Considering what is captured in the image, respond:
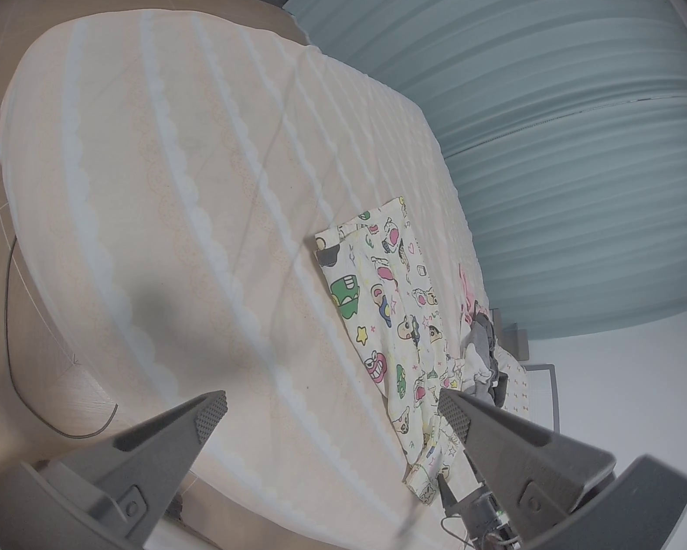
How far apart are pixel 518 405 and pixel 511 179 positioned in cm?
143.2

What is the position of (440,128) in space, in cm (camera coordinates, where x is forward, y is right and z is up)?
(121.6, 61.1, 91.0)

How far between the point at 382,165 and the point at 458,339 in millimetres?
527

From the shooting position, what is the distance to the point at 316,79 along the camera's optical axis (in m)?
0.333

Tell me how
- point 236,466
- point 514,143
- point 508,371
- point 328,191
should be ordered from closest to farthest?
point 236,466, point 328,191, point 514,143, point 508,371

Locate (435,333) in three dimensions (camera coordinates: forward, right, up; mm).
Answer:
(464, 201, -126)

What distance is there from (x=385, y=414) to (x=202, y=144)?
14.95 inches

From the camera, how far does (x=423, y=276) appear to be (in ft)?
1.511

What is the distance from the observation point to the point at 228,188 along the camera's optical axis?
177mm

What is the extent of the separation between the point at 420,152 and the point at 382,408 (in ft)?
2.585

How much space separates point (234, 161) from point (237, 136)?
0.032m

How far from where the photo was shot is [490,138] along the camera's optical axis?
1104 mm

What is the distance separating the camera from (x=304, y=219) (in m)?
0.242

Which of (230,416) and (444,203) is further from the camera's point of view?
(444,203)

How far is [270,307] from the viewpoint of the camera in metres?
0.188

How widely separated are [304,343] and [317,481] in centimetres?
15.1

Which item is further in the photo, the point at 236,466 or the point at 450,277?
the point at 450,277

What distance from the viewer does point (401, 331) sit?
334 mm

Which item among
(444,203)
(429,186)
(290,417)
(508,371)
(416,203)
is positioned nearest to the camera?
(290,417)

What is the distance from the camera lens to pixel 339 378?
0.232 meters

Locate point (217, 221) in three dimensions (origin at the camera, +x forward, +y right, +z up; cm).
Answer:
(16.4, -10.0, 4.4)

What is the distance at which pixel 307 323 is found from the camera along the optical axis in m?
0.216

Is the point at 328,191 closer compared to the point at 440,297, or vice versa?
the point at 328,191
